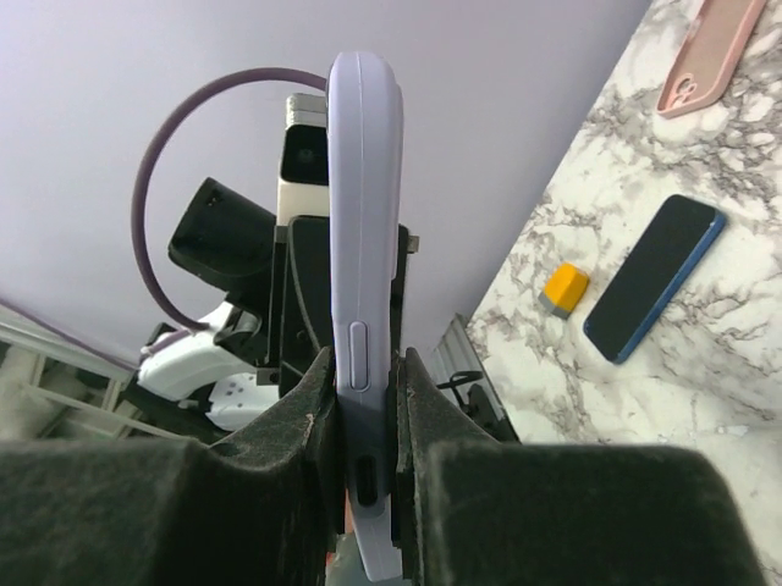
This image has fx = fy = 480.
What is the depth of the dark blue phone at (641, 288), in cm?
38.6
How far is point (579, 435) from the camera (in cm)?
41.7
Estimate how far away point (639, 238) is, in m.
0.43
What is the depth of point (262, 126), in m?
0.66
